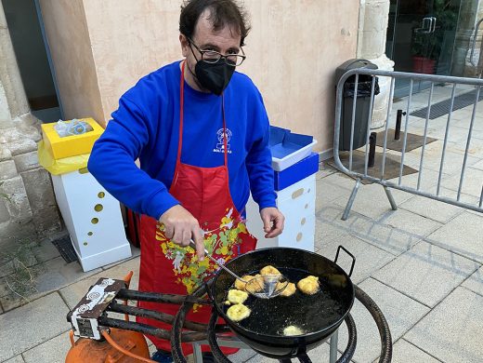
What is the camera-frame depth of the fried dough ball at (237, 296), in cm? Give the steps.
Edges: (226, 296), (248, 296)
Actual size parallel to the image plane ≈ 8.0 cm
Apparent size = 248 - 226 = 22 px
Focal length ≈ 410 px
Distance = focal length * actual size / apparent size = 410 * 8.0 / 22 = 149.1 cm
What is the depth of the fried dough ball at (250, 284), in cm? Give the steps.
Edges: (234, 285), (263, 282)
Actual size parallel to the image plane ≈ 11.1 cm
Apparent size = sqrt((263 - 234)^2 + (285 - 282)^2) = 29 px
Distance = focal length * actual size / apparent size = 410 * 11.1 / 29 = 156.9 cm
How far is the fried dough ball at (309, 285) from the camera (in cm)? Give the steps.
Edges: (296, 285), (319, 285)
Actual size parallel to the image plane ≈ 8.6 cm
Apparent size = 319 - 296 = 23 px
Distance = focal length * actual size / apparent size = 410 * 8.6 / 23 = 153.3 cm
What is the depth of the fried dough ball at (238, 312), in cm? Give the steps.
Edges: (226, 312), (250, 312)
Actual size parallel to the image plane ≈ 8.7 cm
Apparent size = 250 - 226 = 24 px
Distance = focal length * actual size / apparent size = 410 * 8.7 / 24 = 148.6 cm
